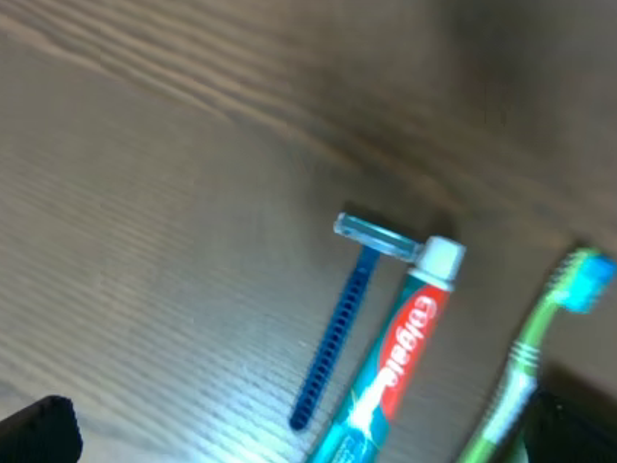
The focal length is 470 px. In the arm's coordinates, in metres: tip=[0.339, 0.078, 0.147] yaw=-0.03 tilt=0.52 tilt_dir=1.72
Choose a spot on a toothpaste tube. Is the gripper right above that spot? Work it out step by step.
Toothpaste tube: pixel (339, 462)
Where the gripper would land: (318, 332)
Offset right in the image ≈ 0.011 m
Offset up in the image ≈ -0.064 m
Image right, in the arm's axes = (cos(yaw), sin(yaw)) = (cos(-0.03), sin(-0.03)) = (1.000, -0.030)
Image up, in the arm's axes = (-sin(yaw), cos(yaw)) = (0.030, 1.000)
Move = offset right * image right + offset up * image up = 0.011 * (1.000, -0.030) + (-0.064) * (0.030, 1.000) = (0.009, -0.064) m
Goal = tip + move = (0.339, 0.078) + (0.009, -0.064) = (0.348, 0.014) m
Distance to move = sqrt(0.009^2 + (-0.064)^2) = 0.065 m
Lined up (within 0.02 m)? 0.065 >= 0.02, so no
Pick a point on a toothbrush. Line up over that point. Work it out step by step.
Toothbrush: pixel (585, 271)
Where the gripper would land: (318, 332)
Offset right in the image ≈ 0.131 m
Offset up in the image ≈ 0.034 m
Image right, in the arm's axes = (cos(yaw), sin(yaw)) = (cos(-0.03), sin(-0.03)) = (1.000, -0.030)
Image up, in the arm's axes = (-sin(yaw), cos(yaw)) = (0.030, 1.000)
Move = offset right * image right + offset up * image up = 0.131 * (1.000, -0.030) + 0.034 * (0.030, 1.000) = (0.132, 0.030) m
Goal = tip + move = (0.339, 0.078) + (0.132, 0.030) = (0.471, 0.108) m
Distance to move = sqrt(0.132^2 + 0.030^2) = 0.135 m
Lined up before the move (within 0.02 m)? 0.135 >= 0.02, so no
